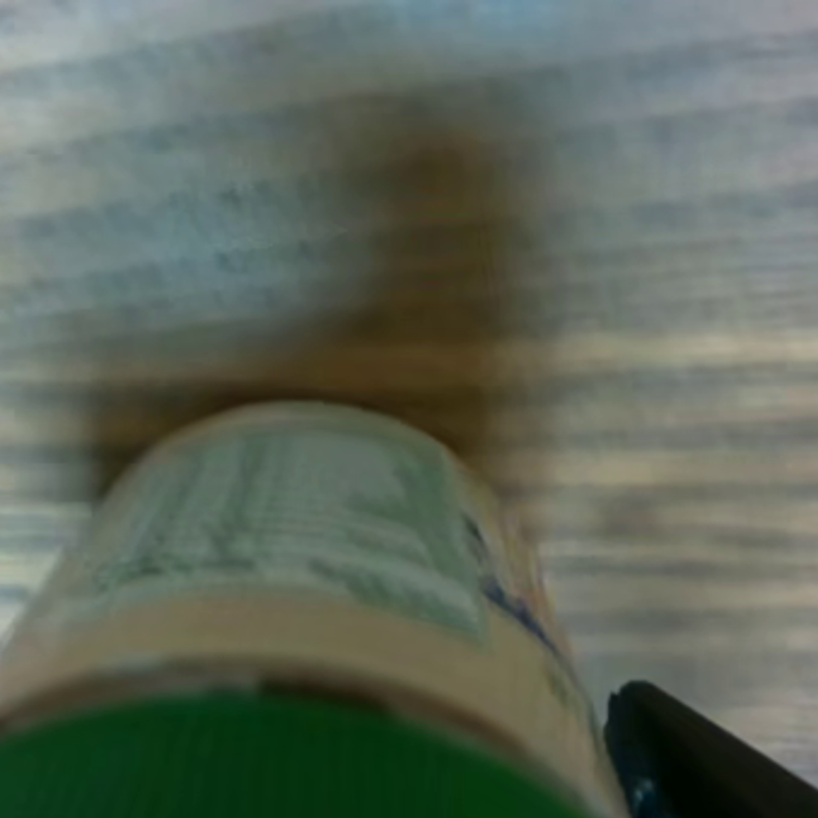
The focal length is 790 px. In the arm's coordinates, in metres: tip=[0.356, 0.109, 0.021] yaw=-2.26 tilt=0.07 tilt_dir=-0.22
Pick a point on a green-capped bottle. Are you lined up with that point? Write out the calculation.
Green-capped bottle: pixel (278, 606)
Spot straight below the gripper: (321, 594)
Offset right in the picture: about -0.002 m
Offset up in the picture: about 0.028 m
Picture right, in the arm's axes = (cos(yaw), sin(yaw)) = (cos(-2.26), sin(-2.26)) = (-0.636, -0.772)
Picture up, in the arm's axes = (-sin(yaw), cos(yaw)) = (0.772, -0.636)
Move = offset right * picture right + offset up * picture up = -0.002 * (-0.636, -0.772) + 0.028 * (0.772, -0.636) = (0.023, -0.016) m
Goal = tip + move = (0.356, 0.109) + (0.023, -0.016) = (0.379, 0.093) m
Distance to move = sqrt(0.023^2 + (-0.016)^2) = 0.028 m
Lined up (within 0.02 m)? 0.028 >= 0.02, so no
